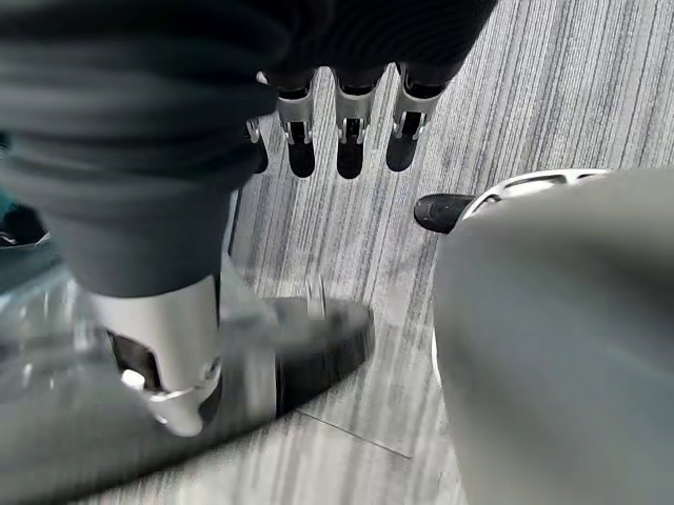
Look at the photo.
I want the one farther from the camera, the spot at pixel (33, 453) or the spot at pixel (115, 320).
spot at pixel (33, 453)

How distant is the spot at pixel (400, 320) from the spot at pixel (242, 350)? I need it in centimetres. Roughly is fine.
45

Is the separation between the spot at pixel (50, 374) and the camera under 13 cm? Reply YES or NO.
NO

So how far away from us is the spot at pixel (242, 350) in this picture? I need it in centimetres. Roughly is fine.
17

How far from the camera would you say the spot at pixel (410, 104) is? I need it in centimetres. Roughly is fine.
14

